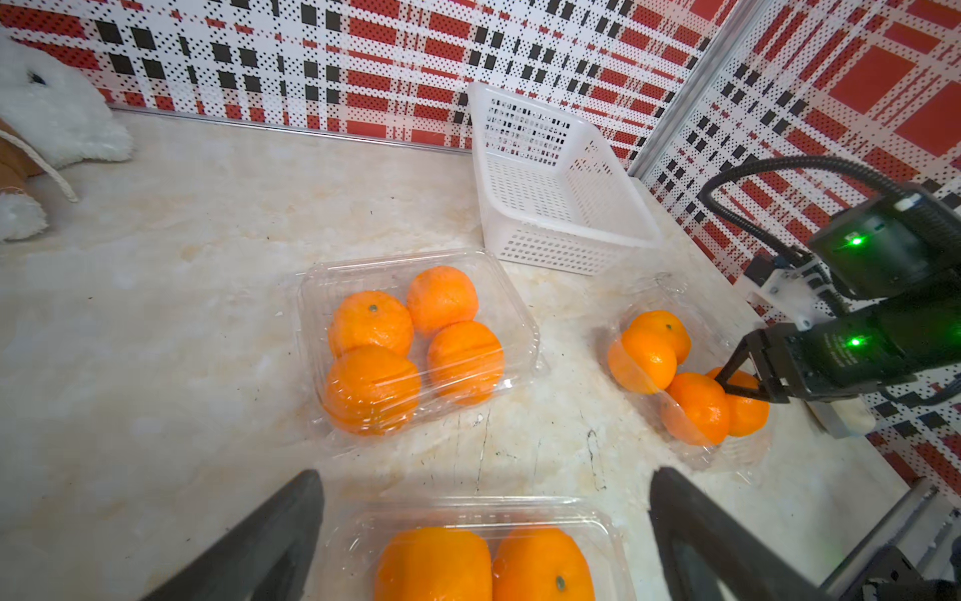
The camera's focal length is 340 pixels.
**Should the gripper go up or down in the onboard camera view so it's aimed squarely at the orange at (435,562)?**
Down in the wrist-cam view.

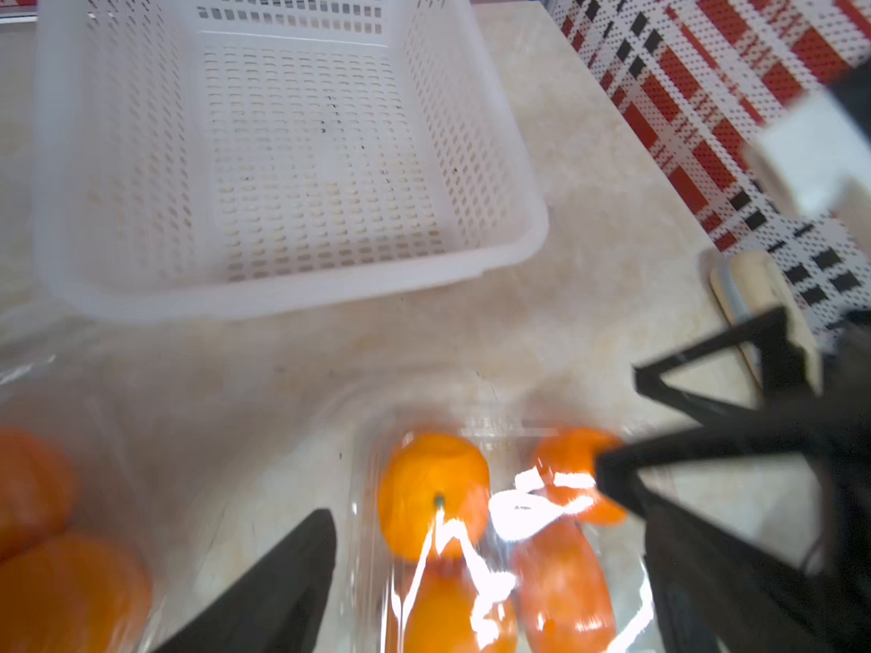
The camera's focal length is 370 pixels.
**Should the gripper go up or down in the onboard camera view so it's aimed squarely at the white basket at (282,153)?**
Up in the wrist-cam view.

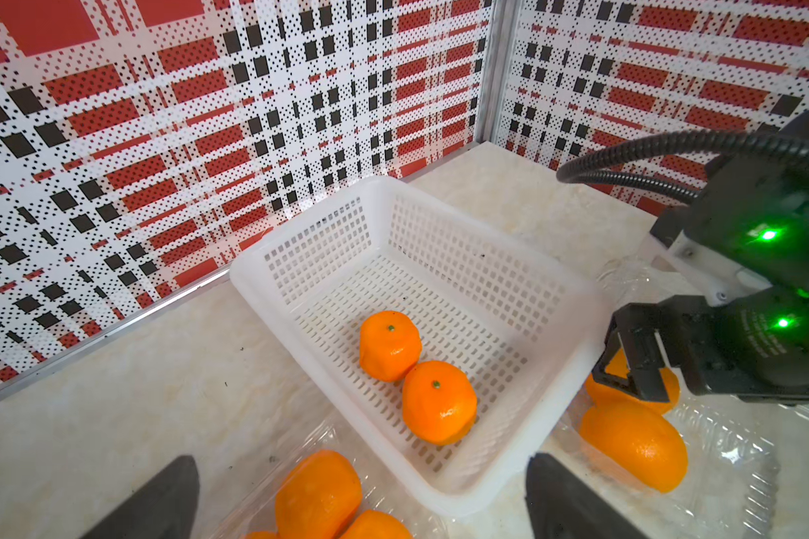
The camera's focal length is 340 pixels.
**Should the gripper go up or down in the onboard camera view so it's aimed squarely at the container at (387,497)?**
Down in the wrist-cam view.

